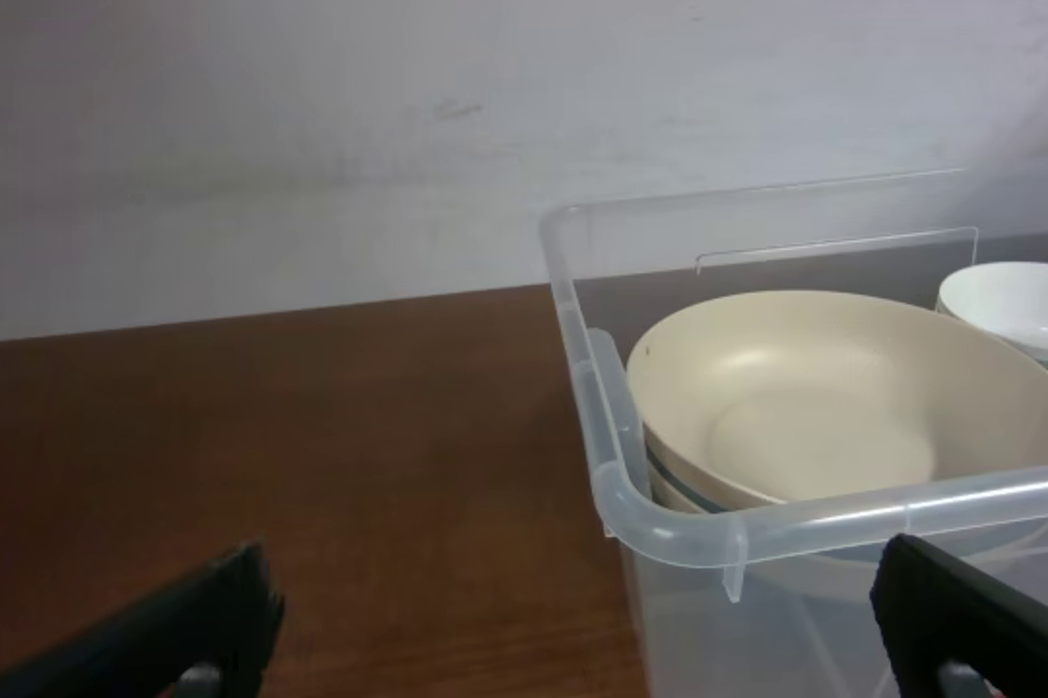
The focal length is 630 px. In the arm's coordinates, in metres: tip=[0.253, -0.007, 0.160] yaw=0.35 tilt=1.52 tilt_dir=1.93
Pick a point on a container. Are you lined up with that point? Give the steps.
Container: at (750, 638)
Spot straight below the gripper: below the image
Offset right in the image ≈ 0.059 m
Offset up in the image ≈ 0.100 m
Image right, in the arm's axes = (cos(yaw), sin(yaw)) = (cos(0.35), sin(0.35)) = (0.939, 0.343)
Image up, in the arm's axes = (-sin(yaw), cos(yaw)) = (-0.343, 0.939)
Move = offset right * image right + offset up * image up = 0.059 * (0.939, 0.343) + 0.100 * (-0.343, 0.939) = (0.021, 0.114) m
Target = tip + move = (0.253, -0.007) + (0.021, 0.114) = (0.274, 0.107) m
Distance to move = sqrt(0.021^2 + 0.114^2) = 0.116 m
Lined up (within 0.02 m)? 0.116 >= 0.02, so no
